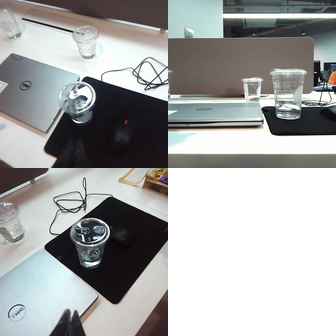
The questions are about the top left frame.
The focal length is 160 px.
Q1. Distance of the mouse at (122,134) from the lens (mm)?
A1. 430 millimeters from the camera.

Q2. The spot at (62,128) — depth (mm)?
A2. Close to 493 millimeters.

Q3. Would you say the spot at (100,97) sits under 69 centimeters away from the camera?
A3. yes

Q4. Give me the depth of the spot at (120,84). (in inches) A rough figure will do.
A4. That's 22 inches.

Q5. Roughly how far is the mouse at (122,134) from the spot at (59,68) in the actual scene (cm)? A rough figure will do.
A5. approx 35 centimeters

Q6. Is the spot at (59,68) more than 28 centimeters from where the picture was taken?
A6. yes

